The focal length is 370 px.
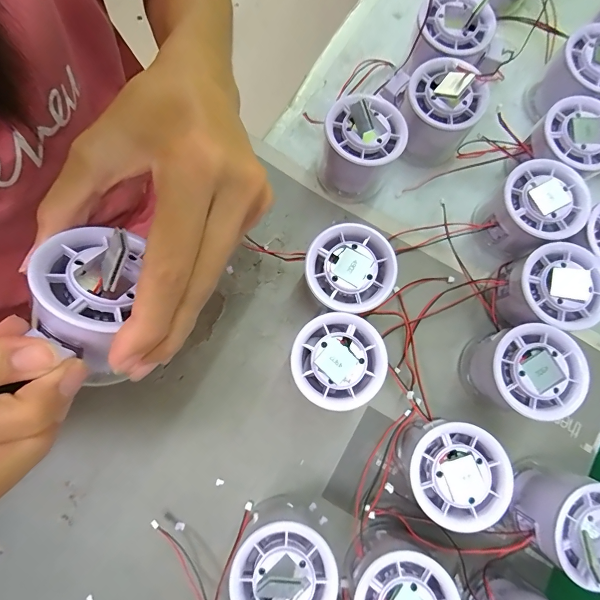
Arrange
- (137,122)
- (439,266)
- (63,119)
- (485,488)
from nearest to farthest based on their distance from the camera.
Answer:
(137,122)
(485,488)
(63,119)
(439,266)

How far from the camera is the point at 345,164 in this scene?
253mm

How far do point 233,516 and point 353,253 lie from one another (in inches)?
7.70

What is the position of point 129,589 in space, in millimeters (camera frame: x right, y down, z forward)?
(-112, 190, 241)

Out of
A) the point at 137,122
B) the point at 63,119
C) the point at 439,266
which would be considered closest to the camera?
the point at 137,122

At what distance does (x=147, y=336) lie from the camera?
14.0 cm

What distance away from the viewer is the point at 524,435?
270 millimetres

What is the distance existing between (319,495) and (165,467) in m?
0.108

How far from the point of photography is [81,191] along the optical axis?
6.18 inches

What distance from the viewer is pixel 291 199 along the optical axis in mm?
299

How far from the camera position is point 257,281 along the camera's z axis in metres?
0.280

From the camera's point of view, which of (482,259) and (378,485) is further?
(482,259)

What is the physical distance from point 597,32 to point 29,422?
424 millimetres

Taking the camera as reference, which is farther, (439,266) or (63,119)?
(439,266)

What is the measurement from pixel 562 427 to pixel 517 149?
0.691 ft

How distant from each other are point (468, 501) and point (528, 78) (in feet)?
1.162

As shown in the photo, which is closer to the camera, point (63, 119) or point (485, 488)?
point (485, 488)

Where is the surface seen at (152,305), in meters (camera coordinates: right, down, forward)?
(-0.055, 0.002, 0.137)

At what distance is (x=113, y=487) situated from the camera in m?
0.249

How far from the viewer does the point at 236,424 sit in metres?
0.263

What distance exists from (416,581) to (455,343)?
154 millimetres

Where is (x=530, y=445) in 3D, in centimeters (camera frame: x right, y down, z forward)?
(16.8, 10.6, 26.8)

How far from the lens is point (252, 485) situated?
0.838ft
